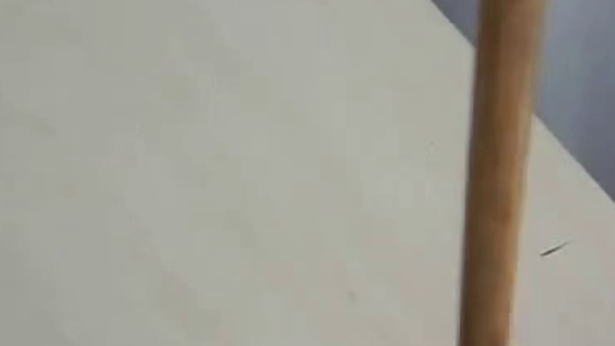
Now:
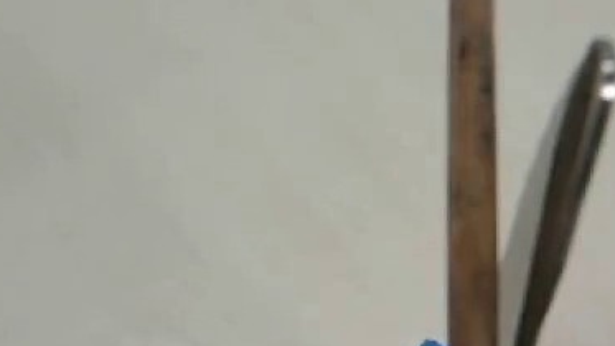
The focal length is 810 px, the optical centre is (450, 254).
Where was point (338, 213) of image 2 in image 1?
[222, 292]
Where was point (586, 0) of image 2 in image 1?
[446, 79]
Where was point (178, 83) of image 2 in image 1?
[42, 160]
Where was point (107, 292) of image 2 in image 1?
out of view
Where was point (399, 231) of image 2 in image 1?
[285, 308]
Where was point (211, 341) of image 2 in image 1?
out of view
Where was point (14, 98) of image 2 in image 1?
out of view
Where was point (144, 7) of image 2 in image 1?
out of view
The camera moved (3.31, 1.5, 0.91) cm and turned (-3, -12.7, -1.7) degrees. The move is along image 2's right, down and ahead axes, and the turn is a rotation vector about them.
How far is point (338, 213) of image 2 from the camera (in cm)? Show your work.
Same point in image 1: (222, 292)
Lens distortion: small
With the camera's turn undone = (222, 292) rotated by (3, 12.7, 1.7) degrees = (407, 245)
Parallax in x = 407 − 338 = 69 px
Pixels from centre = 407 − 450 = -43 px
Depth = (focal length × move right − pixels from centre × move ahead) ÷ parallax = (810 × 3.31 − (-43) × 0.91) ÷ 69 = (2681.1 − (-39.13)) ÷ 69 = 2720.23 ÷ 69 = 39.4 cm
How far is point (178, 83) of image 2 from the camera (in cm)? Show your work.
Same point in image 1: (42, 160)
Lens distortion: small
With the camera's turn undone = (42, 160) rotated by (3, 12.7, 1.7) degrees = (249, 117)
Parallax in x = 249 − 178 = 71 px
Pixels from centre = 249 − 450 = -201 px
Depth = (focal length × move right − pixels from centre × move ahead) ÷ parallax = (810 × 3.31 − (-201) × 0.91) ÷ 71 = (2681.1 − (-182.91)) ÷ 71 = 2864.01 ÷ 71 = 40.3 cm
